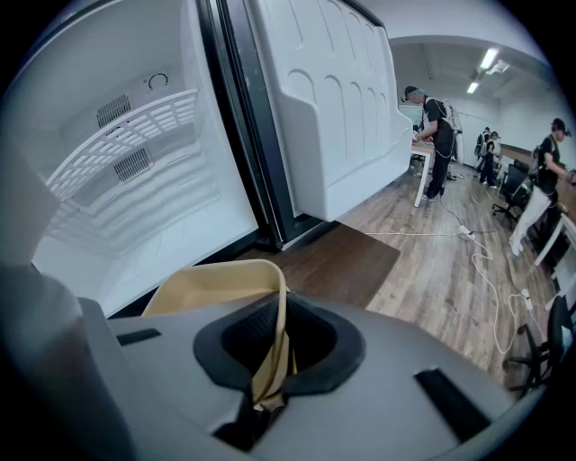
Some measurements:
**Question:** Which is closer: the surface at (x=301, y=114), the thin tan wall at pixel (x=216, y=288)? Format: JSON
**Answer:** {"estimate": "surface at (x=301, y=114)"}

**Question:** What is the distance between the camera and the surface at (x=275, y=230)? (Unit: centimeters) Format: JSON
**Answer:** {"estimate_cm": 19.5}

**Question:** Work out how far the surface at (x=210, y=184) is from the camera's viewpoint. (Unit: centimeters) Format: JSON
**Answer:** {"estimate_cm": 32.6}

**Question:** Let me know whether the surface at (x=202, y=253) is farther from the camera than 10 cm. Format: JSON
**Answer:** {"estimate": true}

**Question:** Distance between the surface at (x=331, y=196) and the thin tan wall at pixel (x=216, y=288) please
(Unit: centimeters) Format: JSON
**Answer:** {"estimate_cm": 19.1}

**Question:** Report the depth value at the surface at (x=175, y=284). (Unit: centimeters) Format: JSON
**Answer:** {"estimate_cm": 13.8}

